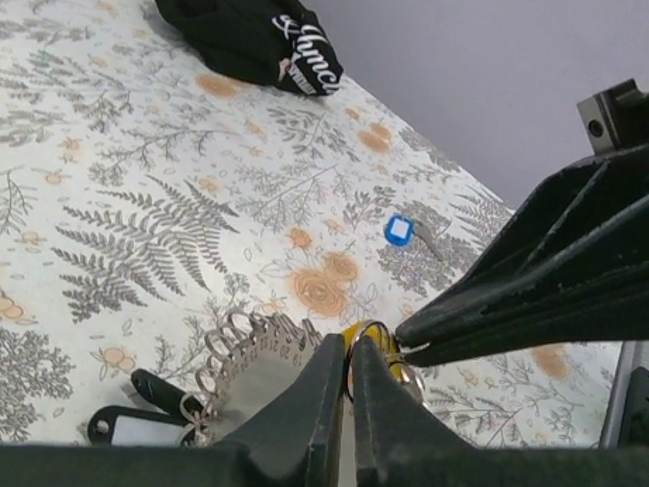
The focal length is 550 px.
- depth of the spot at pixel (258, 266) (m): 0.384
- the spot at pixel (472, 135) depth (from camera) (m): 0.717
- farthest of the spot at pixel (475, 406) and the spot at pixel (411, 221): spot at pixel (411, 221)
- the spot at pixel (325, 75) vs the spot at pixel (135, 109) farther: spot at pixel (325, 75)
- the spot at pixel (325, 75) → the spot at pixel (337, 263) length (m): 0.265
- the spot at pixel (337, 263) distance from viewpoint (m): 0.426
- estimated 3D distance, the spot at pixel (475, 406) to the spot at pixel (411, 221) (m): 0.201
